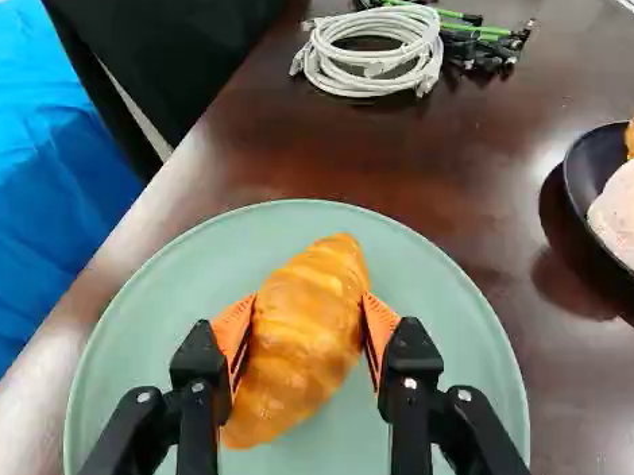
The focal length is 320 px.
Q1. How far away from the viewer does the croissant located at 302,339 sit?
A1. 15.3 cm

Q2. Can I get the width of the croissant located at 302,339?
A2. 5.8 cm

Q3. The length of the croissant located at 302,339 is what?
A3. 10.9 cm

